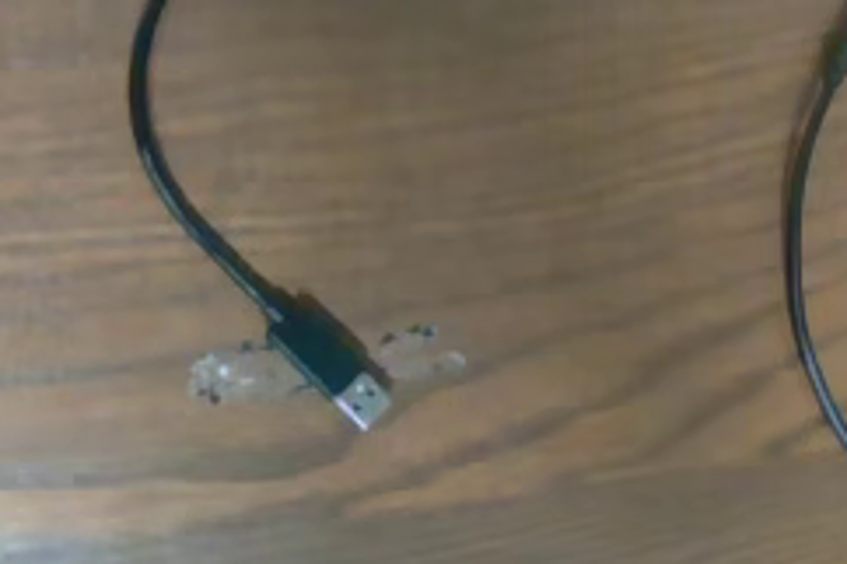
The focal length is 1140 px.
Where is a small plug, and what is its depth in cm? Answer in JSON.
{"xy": [306, 331], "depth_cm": 33.2}
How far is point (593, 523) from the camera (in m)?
0.37
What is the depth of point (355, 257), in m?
0.34
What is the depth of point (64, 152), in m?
0.31
